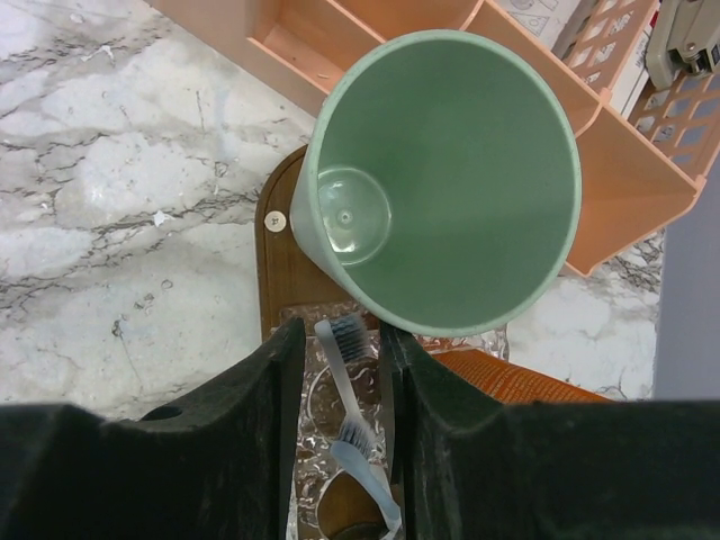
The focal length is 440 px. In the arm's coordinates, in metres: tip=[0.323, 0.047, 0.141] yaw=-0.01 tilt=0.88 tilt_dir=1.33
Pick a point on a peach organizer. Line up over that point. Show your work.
Peach organizer: at (646, 163)
Where the gripper would land: (338, 324)
Error right in the image ≈ 0.185 m
Error up in the image ≈ 0.074 m
Image right, in the arm's axes = (cos(yaw), sin(yaw)) = (cos(-0.01), sin(-0.01)) = (1.000, -0.010)
Image up, in the arm's axes = (-sin(yaw), cos(yaw)) = (0.010, 1.000)
Move = error right × image right + error up × image up = 0.185 × (1.000, -0.010) + 0.074 × (0.010, 1.000) = (0.186, 0.072) m
Goal = tip + move = (0.323, 0.047) + (0.186, 0.072) = (0.509, 0.119) m
Distance to move = √(0.186² + 0.072²) = 0.199 m
Lined up already (within 0.02 m)? 0.199 ≥ 0.02, so no
